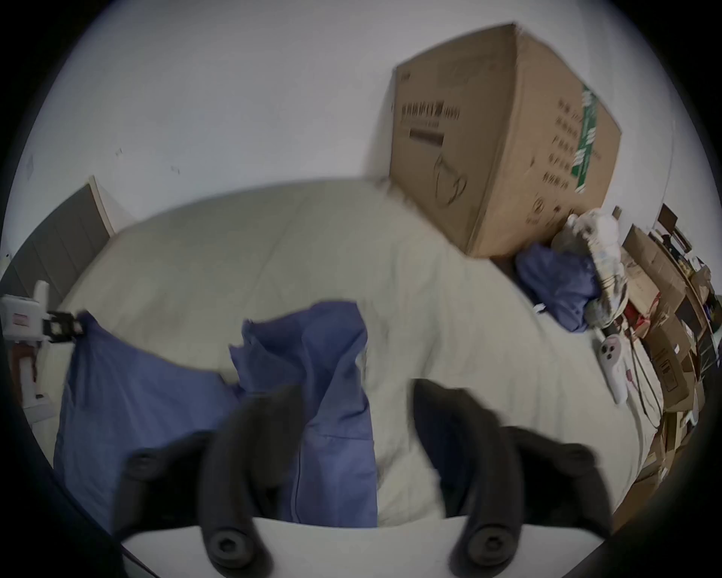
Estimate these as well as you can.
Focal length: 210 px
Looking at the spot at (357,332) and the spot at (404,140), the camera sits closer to the spot at (357,332).
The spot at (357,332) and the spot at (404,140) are 0.682 m apart.
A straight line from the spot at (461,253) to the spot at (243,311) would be 0.421 m long.
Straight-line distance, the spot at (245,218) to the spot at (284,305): 0.362 m.
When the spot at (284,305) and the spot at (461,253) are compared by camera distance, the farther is the spot at (461,253).
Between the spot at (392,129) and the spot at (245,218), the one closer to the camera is the spot at (245,218).
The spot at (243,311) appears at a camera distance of 0.281 m.
